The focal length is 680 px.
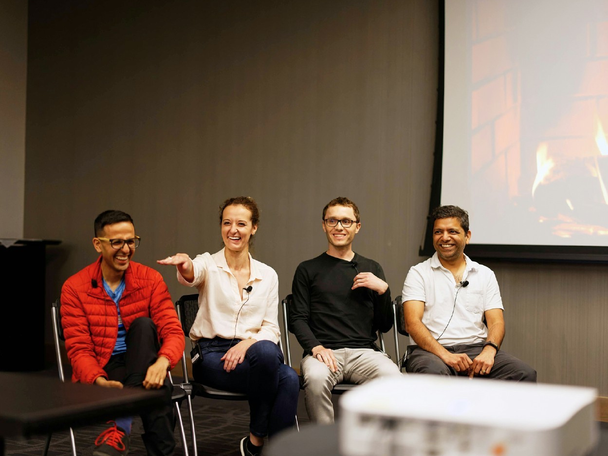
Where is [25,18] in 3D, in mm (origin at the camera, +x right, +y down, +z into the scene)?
(-2634, -1981, 6344)

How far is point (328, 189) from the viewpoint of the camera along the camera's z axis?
4651mm

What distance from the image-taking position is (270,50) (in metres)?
4.91

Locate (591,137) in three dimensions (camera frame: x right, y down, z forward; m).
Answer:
(1.56, -0.49, 3.72)

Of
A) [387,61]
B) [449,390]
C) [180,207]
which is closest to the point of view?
[449,390]

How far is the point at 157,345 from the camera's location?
291 centimetres

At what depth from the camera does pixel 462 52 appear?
408 centimetres

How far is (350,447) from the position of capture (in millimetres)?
1085

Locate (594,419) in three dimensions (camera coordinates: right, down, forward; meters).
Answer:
(0.51, 0.34, 1.21)

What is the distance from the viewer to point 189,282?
3056 mm

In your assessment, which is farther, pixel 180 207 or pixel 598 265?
pixel 180 207

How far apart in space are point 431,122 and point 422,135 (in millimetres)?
94

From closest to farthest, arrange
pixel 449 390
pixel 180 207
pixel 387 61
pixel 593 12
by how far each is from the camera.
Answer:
pixel 449 390 → pixel 593 12 → pixel 387 61 → pixel 180 207

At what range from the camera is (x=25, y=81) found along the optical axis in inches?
250

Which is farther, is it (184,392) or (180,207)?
(180,207)

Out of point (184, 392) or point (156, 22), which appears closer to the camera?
point (184, 392)

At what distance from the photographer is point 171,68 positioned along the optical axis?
5.42 meters

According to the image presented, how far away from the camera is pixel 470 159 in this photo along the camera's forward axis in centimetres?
405

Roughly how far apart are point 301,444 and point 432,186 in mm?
3125

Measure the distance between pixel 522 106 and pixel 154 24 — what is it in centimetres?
312

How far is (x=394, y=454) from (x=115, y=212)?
233cm

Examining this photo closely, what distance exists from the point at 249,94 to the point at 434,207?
170 cm

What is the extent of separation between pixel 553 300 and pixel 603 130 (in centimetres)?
98
